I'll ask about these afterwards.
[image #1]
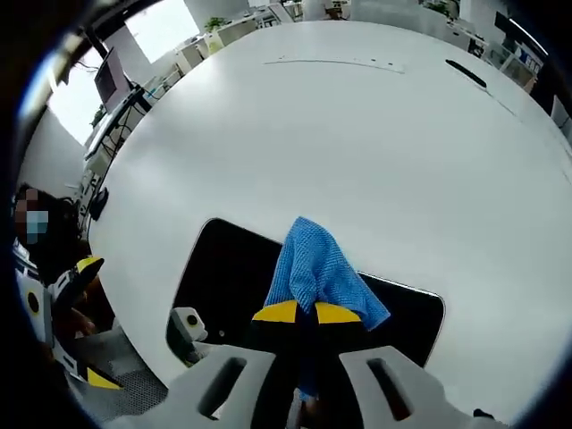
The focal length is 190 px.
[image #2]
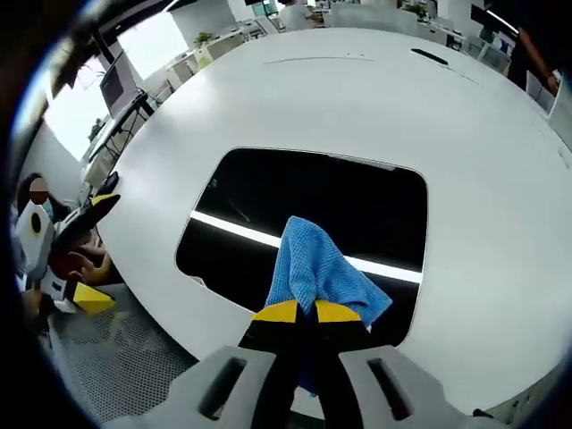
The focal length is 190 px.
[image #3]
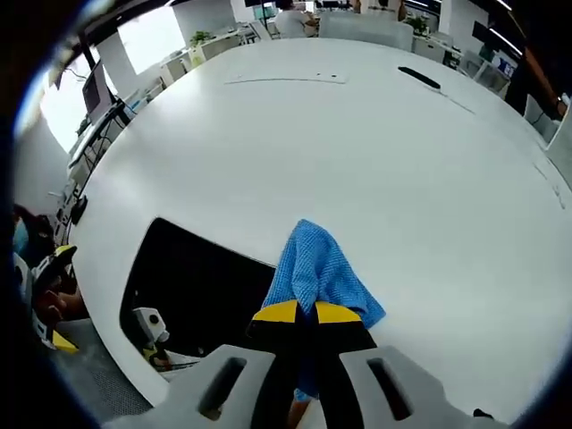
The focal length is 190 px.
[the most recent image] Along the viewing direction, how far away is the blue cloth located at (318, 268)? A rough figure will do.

11 cm

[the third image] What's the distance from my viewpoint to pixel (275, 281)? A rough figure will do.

12 cm

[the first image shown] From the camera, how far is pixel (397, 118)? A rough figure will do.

18 cm

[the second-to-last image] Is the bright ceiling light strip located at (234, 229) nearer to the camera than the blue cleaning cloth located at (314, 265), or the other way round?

the blue cleaning cloth

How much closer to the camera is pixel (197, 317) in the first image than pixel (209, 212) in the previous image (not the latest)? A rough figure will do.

4 cm

